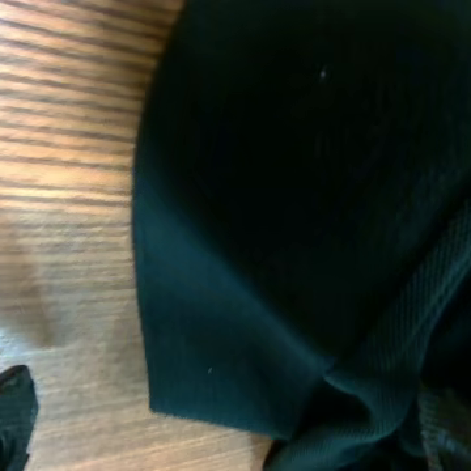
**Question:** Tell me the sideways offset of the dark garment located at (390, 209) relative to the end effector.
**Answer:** Right by 1.6 in.

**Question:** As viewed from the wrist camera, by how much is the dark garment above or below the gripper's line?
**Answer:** Up by 1.3 in.

